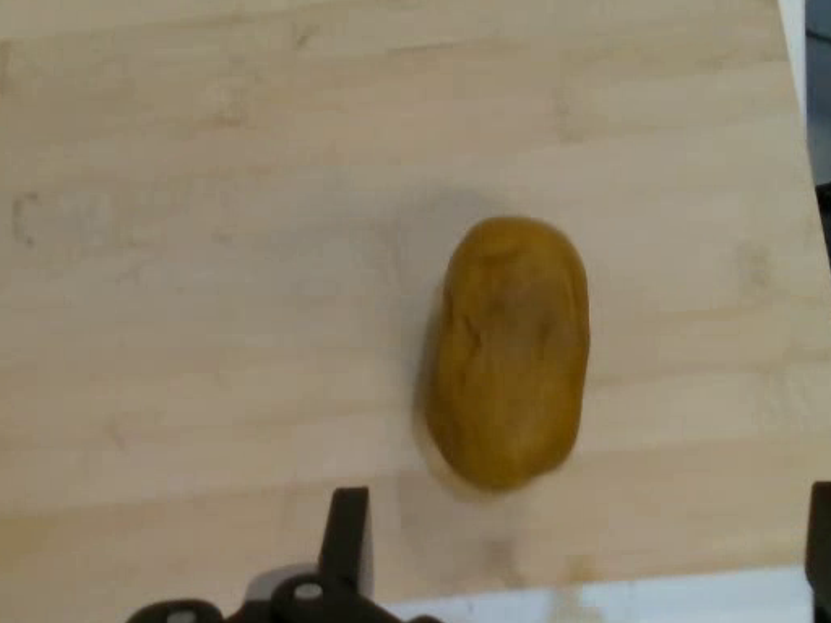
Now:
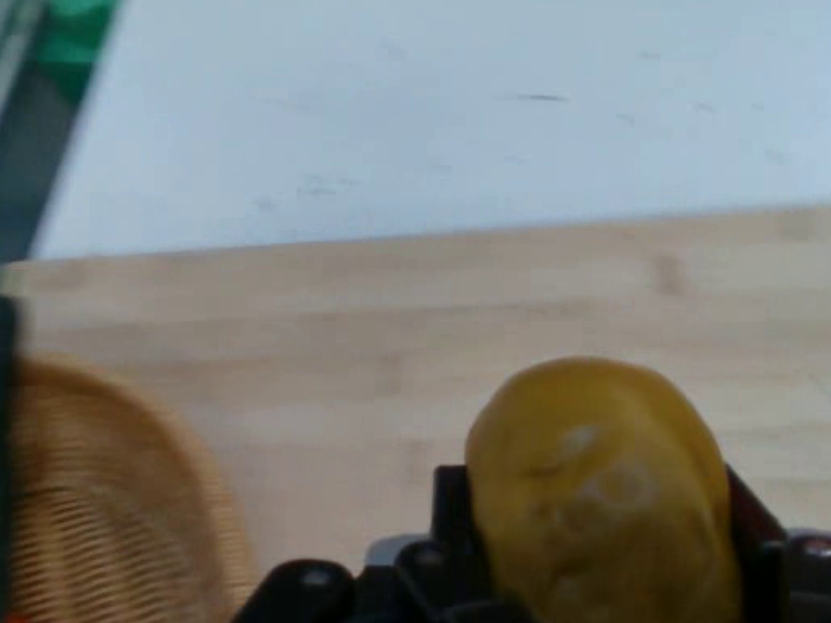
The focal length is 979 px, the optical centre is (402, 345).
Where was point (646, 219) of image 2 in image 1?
out of view
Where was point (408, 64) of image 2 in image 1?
out of view
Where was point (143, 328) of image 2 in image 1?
out of view
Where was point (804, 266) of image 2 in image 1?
out of view
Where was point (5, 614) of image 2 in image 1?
out of view
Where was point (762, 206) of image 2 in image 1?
out of view
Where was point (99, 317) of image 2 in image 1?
out of view
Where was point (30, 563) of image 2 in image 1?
out of view
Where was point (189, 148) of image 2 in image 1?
out of view
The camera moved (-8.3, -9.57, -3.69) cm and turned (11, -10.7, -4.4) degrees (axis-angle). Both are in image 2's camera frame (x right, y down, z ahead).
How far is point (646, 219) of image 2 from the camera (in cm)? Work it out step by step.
Match in image 1: out of view, so can't triangulate
Depth ≈ 51.8 cm
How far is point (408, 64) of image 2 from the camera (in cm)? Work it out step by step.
Match in image 1: out of view, so can't triangulate
Depth ≈ 60.7 cm
